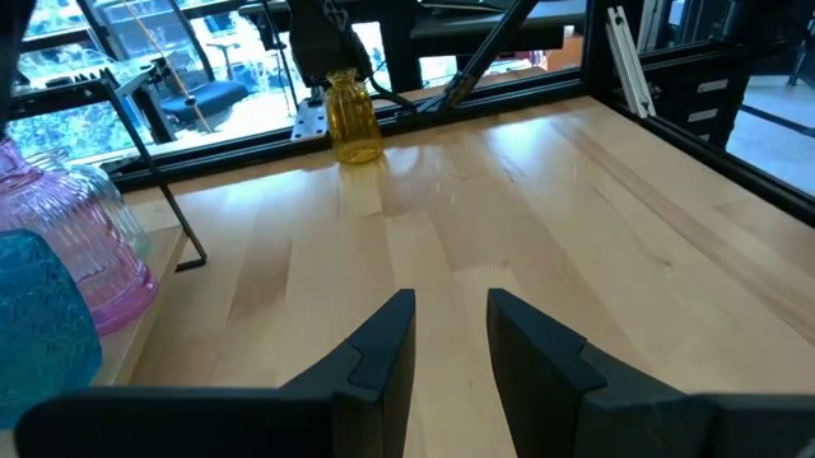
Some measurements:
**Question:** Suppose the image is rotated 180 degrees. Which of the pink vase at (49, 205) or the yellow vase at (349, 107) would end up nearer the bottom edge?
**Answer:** The yellow vase

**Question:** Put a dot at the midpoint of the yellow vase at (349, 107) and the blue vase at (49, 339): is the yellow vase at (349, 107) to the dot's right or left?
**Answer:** Right

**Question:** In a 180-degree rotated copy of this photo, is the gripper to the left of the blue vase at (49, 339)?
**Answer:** Yes

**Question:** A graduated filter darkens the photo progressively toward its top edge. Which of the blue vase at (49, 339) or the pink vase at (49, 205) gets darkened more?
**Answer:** The pink vase

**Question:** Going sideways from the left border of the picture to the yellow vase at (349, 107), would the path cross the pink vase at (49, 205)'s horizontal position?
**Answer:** Yes

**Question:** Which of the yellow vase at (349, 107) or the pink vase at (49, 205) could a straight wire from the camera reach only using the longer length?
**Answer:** The yellow vase

